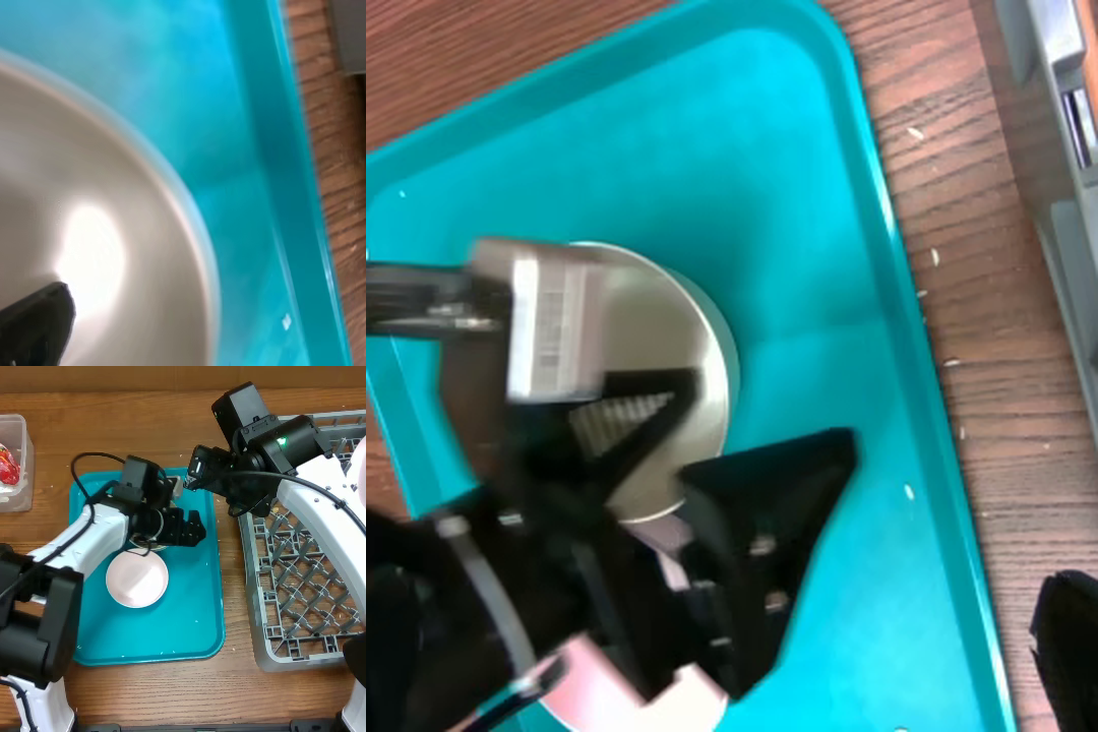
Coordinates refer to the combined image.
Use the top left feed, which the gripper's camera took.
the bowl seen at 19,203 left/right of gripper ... left
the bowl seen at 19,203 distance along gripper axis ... 0.7 in
